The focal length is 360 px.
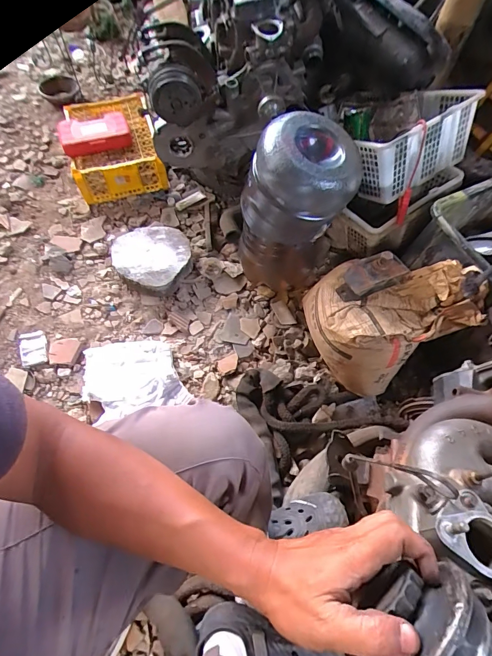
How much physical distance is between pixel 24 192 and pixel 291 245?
108.1 centimetres

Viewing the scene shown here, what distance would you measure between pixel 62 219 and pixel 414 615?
1472 mm

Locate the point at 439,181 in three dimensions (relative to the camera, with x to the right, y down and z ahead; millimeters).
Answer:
(583, -440, 1073)

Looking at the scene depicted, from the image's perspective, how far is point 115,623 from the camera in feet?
1.14

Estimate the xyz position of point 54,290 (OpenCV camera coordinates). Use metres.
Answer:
(-0.596, -0.117, 1.112)

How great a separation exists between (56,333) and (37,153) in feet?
3.00

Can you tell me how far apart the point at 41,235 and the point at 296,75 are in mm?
966

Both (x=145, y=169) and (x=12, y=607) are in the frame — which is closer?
(x=12, y=607)

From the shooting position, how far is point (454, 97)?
3.205 feet

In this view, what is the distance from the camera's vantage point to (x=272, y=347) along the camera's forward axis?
3.498ft

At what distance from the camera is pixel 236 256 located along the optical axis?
1235 millimetres

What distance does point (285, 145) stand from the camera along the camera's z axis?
0.80 meters

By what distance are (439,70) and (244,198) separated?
0.70 m

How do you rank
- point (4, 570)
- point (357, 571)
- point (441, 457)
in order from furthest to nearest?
point (441, 457), point (4, 570), point (357, 571)

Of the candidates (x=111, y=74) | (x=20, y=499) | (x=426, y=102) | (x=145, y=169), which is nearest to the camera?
(x=20, y=499)

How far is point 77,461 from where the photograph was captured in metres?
0.30

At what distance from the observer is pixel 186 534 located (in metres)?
0.28

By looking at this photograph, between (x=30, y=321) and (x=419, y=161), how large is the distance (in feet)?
3.83

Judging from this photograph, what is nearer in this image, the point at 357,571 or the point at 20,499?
the point at 357,571

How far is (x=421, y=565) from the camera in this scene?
0.25 metres

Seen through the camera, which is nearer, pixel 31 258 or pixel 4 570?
pixel 4 570

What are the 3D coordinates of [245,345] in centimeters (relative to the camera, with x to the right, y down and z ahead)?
(-0.2, 5.3, 107.0)

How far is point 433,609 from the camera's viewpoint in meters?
0.23
